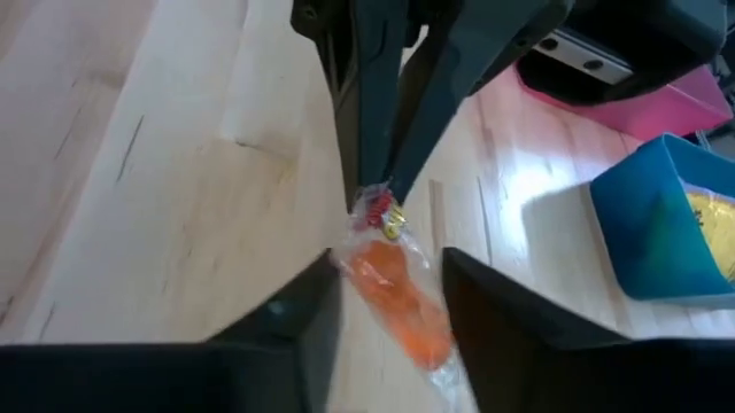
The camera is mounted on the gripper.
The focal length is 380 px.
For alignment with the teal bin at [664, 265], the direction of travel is right.
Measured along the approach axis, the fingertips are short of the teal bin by 137 millimeters.
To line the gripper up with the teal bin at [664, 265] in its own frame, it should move 203 millimeters right and 78 millimeters down.
